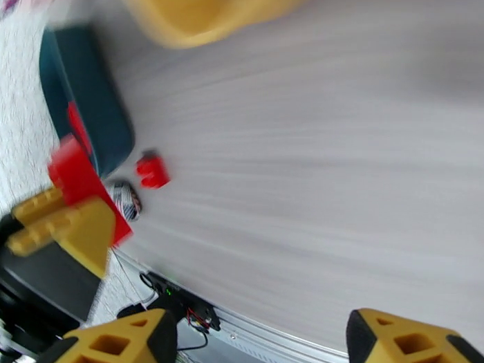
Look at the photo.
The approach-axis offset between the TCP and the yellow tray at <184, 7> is 5 in.
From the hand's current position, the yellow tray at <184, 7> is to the left.
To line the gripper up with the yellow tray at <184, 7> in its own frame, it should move 2 in to the left and 4 in up.
